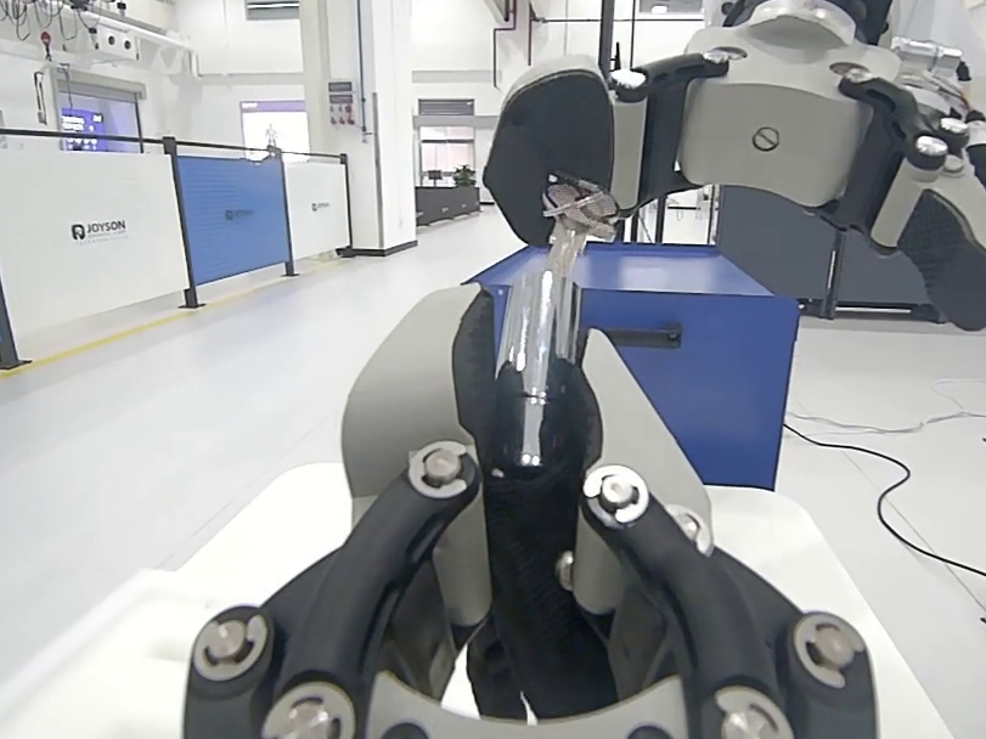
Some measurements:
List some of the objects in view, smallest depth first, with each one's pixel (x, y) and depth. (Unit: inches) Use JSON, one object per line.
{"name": "blue metal cabinet", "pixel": [709, 345], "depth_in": 27.0}
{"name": "blue barrier panel", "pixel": [234, 210], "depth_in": 185.5}
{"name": "white barrier panel", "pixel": [316, 190], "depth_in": 234.8}

